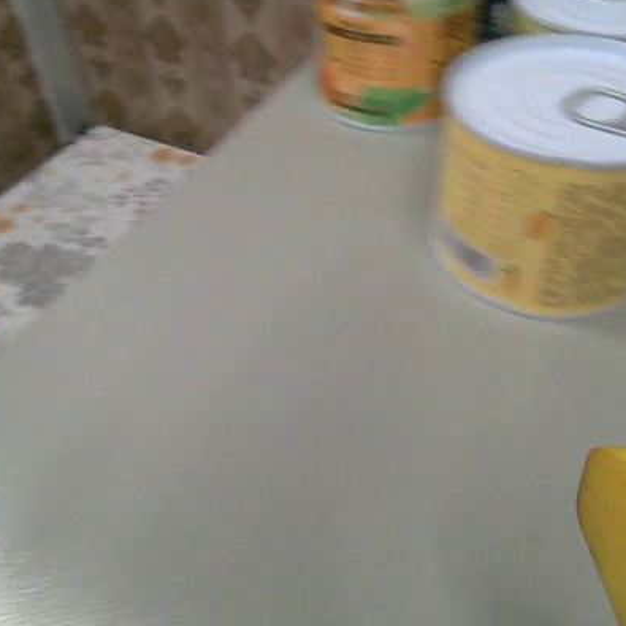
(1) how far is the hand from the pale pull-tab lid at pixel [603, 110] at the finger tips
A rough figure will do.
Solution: roughly 15 cm
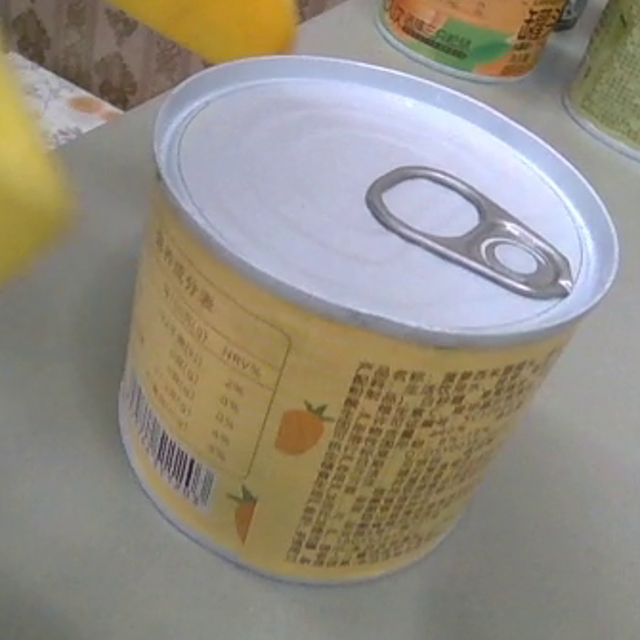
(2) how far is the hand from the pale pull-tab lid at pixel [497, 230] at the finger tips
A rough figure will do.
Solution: roughly 5 cm
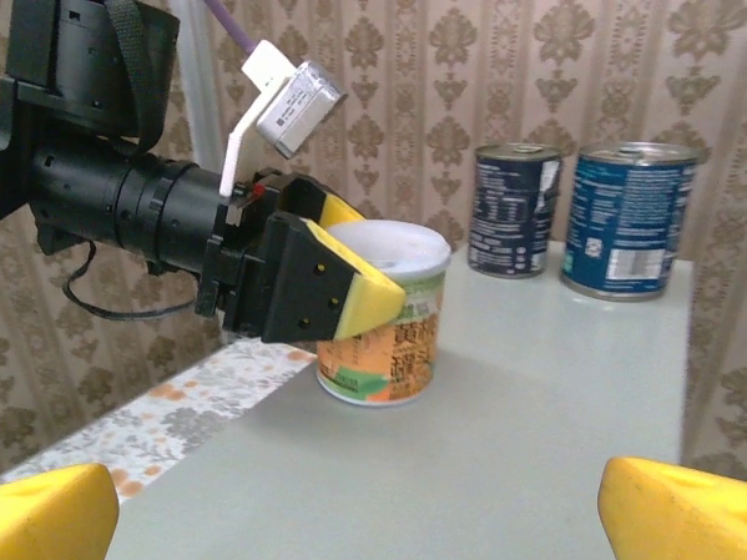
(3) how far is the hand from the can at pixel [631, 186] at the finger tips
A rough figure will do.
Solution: roughly 35 cm
